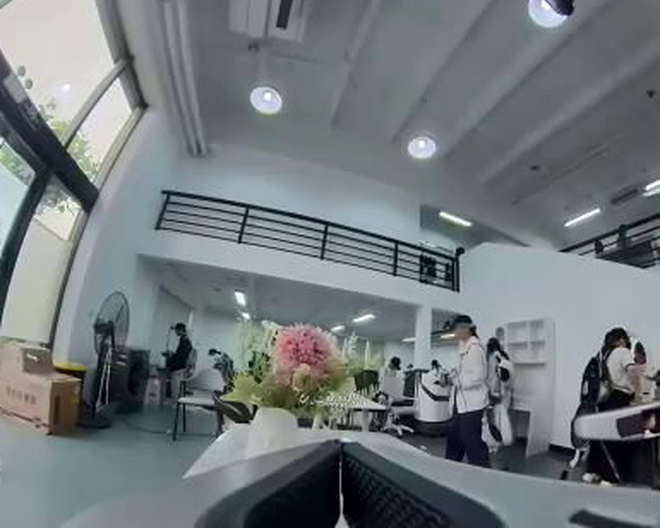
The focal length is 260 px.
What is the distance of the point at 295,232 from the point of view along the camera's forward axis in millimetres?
4628

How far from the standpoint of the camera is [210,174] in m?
4.643

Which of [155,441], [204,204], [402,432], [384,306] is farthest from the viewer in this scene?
[384,306]

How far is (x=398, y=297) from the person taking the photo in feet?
14.691

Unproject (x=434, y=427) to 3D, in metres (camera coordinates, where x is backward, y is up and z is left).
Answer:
(-3.066, -2.307, -1.525)

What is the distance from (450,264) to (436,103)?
3340 mm

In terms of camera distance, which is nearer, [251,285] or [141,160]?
[141,160]

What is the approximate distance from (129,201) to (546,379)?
20.169 feet

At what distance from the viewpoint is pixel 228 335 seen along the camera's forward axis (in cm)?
668.4

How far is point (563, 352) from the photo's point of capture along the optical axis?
8.350 ft

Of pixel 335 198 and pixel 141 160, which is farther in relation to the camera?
pixel 335 198

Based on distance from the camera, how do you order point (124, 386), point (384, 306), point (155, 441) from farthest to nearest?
1. point (384, 306)
2. point (124, 386)
3. point (155, 441)

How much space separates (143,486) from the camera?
3.484 ft

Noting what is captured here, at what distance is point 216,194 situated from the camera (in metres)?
4.510

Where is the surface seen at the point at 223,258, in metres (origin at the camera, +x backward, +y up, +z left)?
(-4.010, 0.130, 1.686)

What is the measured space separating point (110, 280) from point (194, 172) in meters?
2.536

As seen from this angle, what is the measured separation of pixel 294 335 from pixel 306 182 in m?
5.074

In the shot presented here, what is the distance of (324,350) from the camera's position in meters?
0.279

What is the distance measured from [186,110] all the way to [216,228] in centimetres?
205.1

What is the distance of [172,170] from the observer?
4.334m

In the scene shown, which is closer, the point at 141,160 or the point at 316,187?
the point at 141,160

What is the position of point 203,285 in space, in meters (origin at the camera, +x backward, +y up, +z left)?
(-5.417, -0.403, 2.802)

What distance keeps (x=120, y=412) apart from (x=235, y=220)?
3.367 metres
